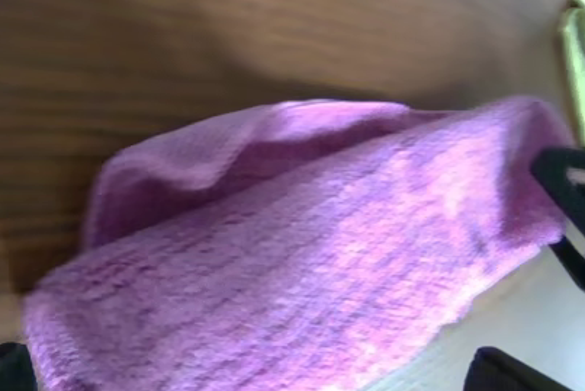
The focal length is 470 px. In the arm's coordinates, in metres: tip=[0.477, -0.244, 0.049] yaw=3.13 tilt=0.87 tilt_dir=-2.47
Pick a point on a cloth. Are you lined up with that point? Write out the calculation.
Cloth: at (307, 227)
Going straight down, the gripper lands at: (182, 348)
Error right in the picture ≈ 0.045 m
Error up in the picture ≈ 0.029 m
Picture right, in the arm's axes = (cos(yaw), sin(yaw)) = (cos(3.13), sin(3.13)) = (-1.000, 0.012)
Picture up, in the arm's axes = (-sin(yaw), cos(yaw)) = (-0.012, -1.000)
Move = error right × picture right + error up × picture up = 0.045 × (-1.000, 0.012) + 0.029 × (-0.012, -1.000) = (-0.045, -0.028) m
Goal = tip + move = (0.477, -0.244) + (-0.045, -0.028) = (0.432, -0.272) m
Distance to move = √((-0.045)² + (-0.028)²) = 0.053 m
Lined up (within 0.02 m)? 0.053 ≥ 0.02, so no
